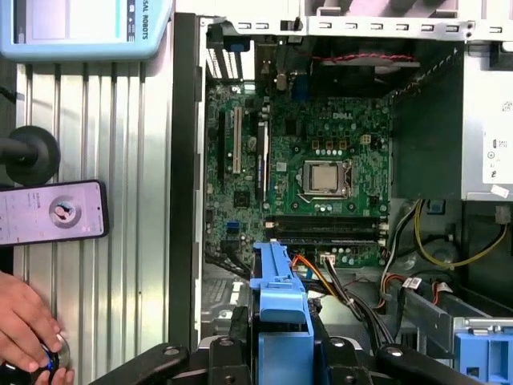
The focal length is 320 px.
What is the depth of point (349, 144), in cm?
42.3
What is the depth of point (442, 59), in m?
0.31
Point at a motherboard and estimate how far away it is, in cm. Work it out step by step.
Pixel: (298, 168)
Opposite edges: (293, 251), (299, 100)
Size in the image = sqrt((299 - 293)**2 + (251 - 100)**2) = 151 px
Physical size ~ 19.9 cm
Distance from the camera = focal length * physical size / size in the image = 320 * 19.9 / 151 = 42.2 cm
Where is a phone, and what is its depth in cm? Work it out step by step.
Pixel: (59, 212)
Opposite edges: (50, 184), (55, 240)
Size in the image = sqrt((55 - 50)**2 + (240 - 184)**2) = 56 px
Physical size ~ 7.7 cm
Distance from the camera = focal length * physical size / size in the image = 320 * 7.7 / 56 = 44.0 cm
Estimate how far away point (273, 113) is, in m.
0.42
